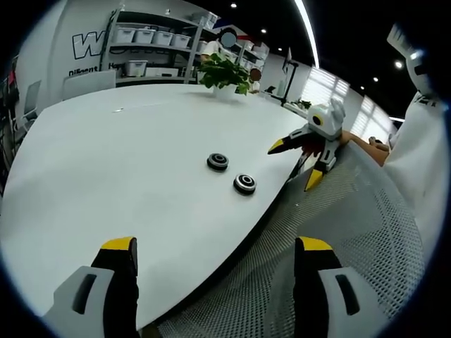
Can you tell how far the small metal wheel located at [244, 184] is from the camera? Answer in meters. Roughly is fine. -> 0.26 m.
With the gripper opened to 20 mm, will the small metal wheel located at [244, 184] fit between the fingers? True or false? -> False.
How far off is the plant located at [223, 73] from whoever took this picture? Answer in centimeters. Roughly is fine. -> 76 cm.
